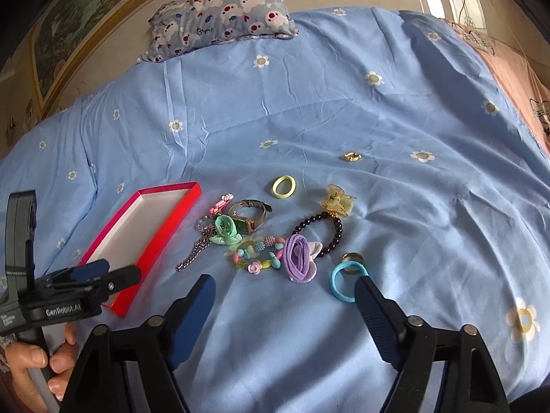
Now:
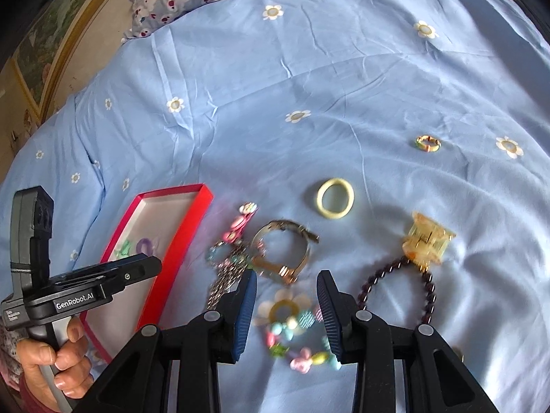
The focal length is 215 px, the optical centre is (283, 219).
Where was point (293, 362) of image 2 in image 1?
[250, 266]
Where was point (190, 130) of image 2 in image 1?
[185, 149]
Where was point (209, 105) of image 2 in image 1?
[202, 130]
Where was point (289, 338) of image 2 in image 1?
[248, 257]
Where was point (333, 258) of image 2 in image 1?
[279, 216]
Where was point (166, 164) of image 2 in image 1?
[160, 174]
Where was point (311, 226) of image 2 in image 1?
[267, 202]
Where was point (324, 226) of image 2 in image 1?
[276, 202]
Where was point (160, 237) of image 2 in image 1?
[157, 218]
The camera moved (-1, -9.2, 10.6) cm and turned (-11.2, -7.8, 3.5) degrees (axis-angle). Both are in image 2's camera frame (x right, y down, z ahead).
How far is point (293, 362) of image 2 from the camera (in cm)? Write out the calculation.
Same point in image 1: (250, 266)
Lens distortion: too large to triangulate
Depth by eye ~ 12.5 cm
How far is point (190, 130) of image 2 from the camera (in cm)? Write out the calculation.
Same point in image 1: (185, 149)
Lens distortion: too large to triangulate
Depth by eye ~ 46.0 cm
